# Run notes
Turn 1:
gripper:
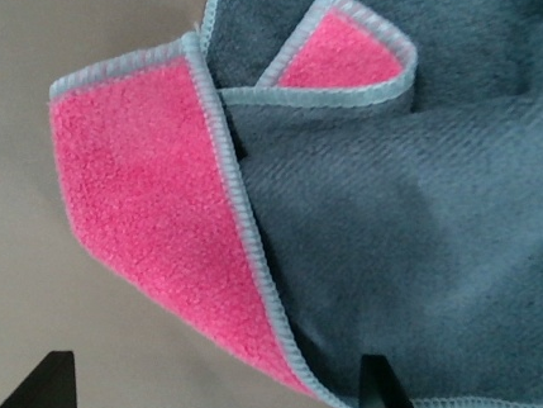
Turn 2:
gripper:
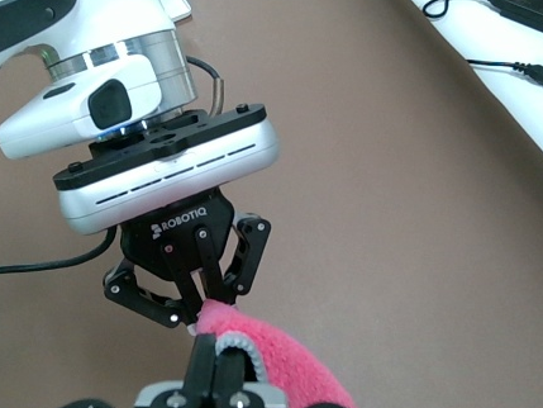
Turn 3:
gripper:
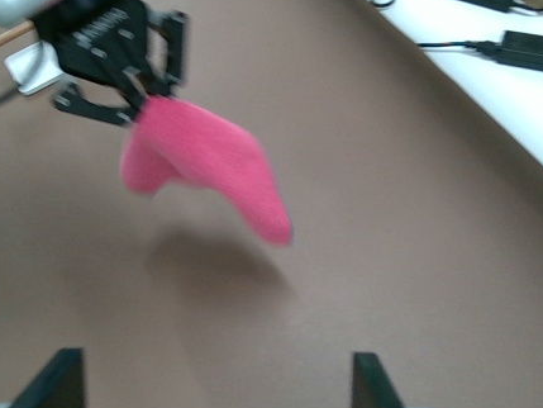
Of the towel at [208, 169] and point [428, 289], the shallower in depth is the towel at [208, 169].
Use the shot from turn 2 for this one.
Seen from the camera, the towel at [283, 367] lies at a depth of 6.6 inches.
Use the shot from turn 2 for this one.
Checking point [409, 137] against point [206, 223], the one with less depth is point [206, 223].
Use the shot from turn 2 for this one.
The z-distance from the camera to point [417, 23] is 33.1 inches.
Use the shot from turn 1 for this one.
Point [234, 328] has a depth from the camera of 6.0 inches.
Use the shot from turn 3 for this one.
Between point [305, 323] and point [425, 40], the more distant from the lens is point [425, 40].
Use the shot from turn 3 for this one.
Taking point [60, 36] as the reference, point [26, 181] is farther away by 14.2 inches.
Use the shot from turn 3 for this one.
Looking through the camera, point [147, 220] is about 27.0 inches away.
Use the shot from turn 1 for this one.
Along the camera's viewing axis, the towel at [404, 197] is 5.7 inches out.
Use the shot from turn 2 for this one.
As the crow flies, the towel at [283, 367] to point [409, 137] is 23.9 inches.
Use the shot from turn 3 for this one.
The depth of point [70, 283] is 25.5 inches.
